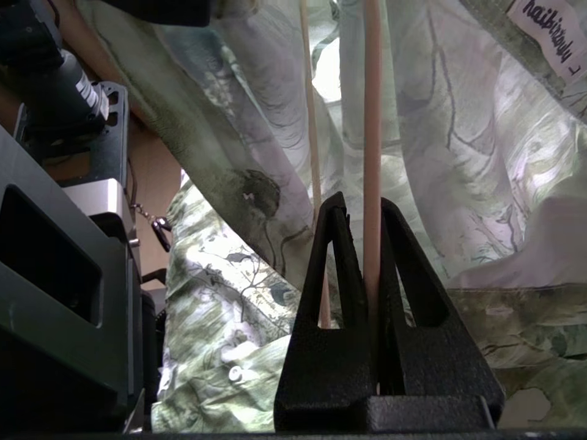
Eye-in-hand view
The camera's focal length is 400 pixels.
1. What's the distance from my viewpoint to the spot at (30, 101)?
54.8 centimetres
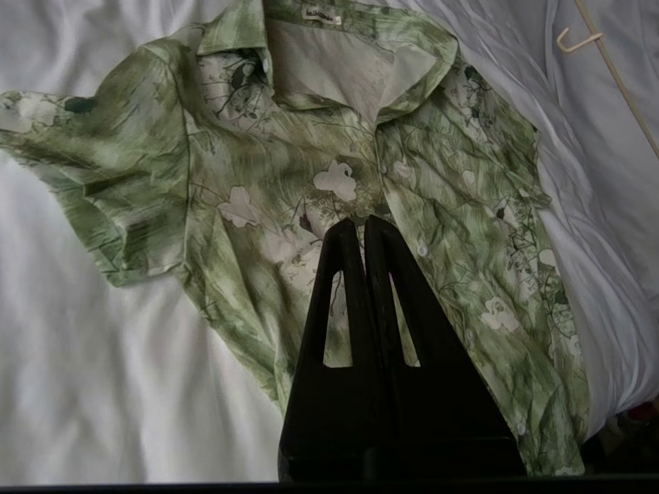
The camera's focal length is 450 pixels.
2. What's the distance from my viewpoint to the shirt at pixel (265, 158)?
40.6 centimetres
